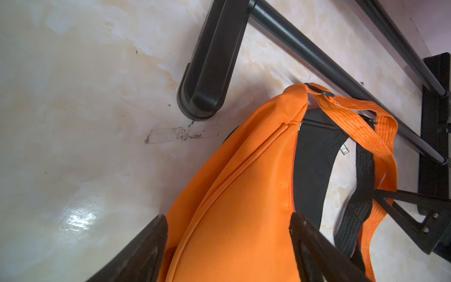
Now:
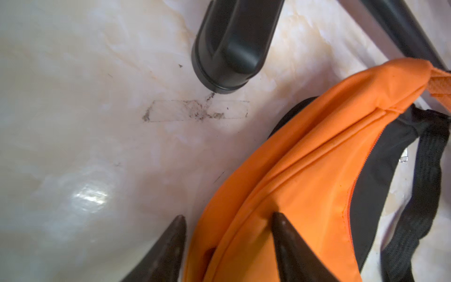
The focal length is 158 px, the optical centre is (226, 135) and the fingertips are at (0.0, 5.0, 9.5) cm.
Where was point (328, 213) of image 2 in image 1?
[274, 209]
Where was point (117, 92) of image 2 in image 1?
[127, 126]
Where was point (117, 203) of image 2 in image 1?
[127, 201]
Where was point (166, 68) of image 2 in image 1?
[159, 107]
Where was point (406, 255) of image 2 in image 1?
[352, 237]
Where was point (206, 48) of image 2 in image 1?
[185, 97]
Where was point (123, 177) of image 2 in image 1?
[132, 183]
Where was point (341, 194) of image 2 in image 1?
[283, 192]
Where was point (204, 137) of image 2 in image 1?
[187, 152]
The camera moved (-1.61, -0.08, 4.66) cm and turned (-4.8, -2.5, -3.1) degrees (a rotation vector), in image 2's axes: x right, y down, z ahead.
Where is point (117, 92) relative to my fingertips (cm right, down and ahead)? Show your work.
In image 1: (127, 126)
Lens distortion: small
Without the rotation = (127, 126) rotated by (4.8, 2.5, 3.1) degrees = (136, 108)
Disparity in x = 136 - 117 = 19 px
Pixels from centre = 136 - 226 = -90 px
Depth = (focal length × move right - pixels from centre × move ahead) / disparity = (158 × (-1.61) - (-90) × 4.66) / 19 = (-254.38 - (-419.4)) / 19 = 165.02 / 19 = 8.7 cm
Right of the camera ≈ -6.1 cm
Down from the camera ≈ -2.2 cm
From the fingertips = (right, down, depth) - fingertips = (-6.1, -2.2, 8.7) - (0.0, 5.0, 9.5) = (-6.1, -7.2, -0.8) cm
Between the fingers? no
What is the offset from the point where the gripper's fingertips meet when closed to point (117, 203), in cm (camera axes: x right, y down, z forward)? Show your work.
In image 1: (127, 201)
Lens distortion: small, but non-square pixels can throw off triangulation
Depth by eye ≈ 8.5 cm
Right of the camera ≈ -6.0 cm
Down from the camera ≈ 3.5 cm
From the fingertips = (right, down, depth) - fingertips = (-6.0, 3.5, 8.5) - (0.0, 5.0, 9.5) = (-6.0, -1.5, -1.0) cm
Between the fingers? no
